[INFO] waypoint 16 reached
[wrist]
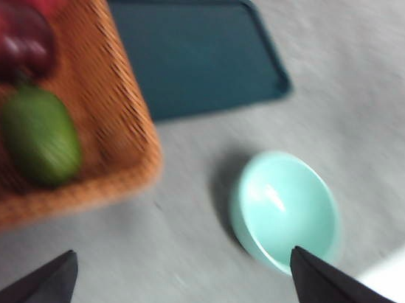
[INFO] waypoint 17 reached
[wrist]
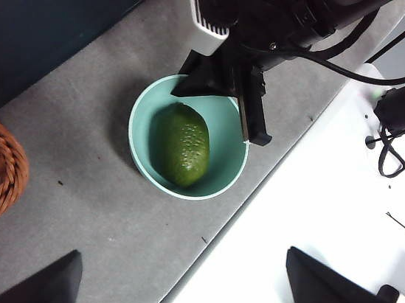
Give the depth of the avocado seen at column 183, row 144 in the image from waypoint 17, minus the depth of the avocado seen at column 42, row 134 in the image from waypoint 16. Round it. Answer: 3 inches.
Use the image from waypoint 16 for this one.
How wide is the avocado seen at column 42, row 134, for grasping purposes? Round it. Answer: 2 inches.
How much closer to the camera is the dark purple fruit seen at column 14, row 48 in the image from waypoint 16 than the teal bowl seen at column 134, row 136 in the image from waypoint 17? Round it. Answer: 2 inches.
